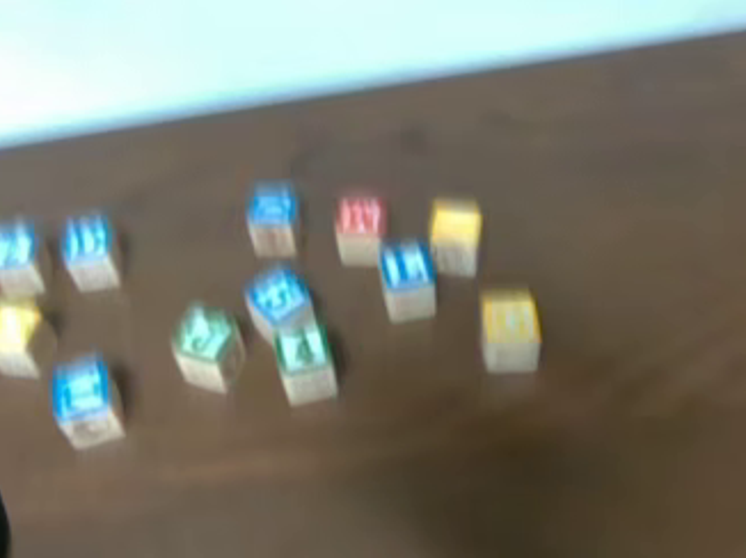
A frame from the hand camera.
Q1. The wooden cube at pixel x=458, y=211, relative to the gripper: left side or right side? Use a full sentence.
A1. For alignment with the wooden cube at pixel x=458, y=211, the direction of travel is right.

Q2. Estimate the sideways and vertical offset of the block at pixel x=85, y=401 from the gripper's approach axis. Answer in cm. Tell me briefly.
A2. Go 15.2 centimetres left and 18.2 centimetres down.

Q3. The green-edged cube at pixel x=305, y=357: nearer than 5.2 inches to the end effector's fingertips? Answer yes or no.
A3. no

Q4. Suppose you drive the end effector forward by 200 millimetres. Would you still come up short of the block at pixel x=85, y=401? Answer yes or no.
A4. yes

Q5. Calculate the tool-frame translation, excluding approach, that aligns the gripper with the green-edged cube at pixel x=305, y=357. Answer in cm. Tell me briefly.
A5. Shift 3.1 centimetres left and 16.5 centimetres down.

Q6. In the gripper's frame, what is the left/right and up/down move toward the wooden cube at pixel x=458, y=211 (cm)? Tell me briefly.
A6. The gripper should go 6.5 centimetres right and 11.6 centimetres down.

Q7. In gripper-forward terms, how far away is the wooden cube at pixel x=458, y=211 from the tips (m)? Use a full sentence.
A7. The approach-axis offset between the TCP and the wooden cube at pixel x=458, y=211 is 0.383 metres.

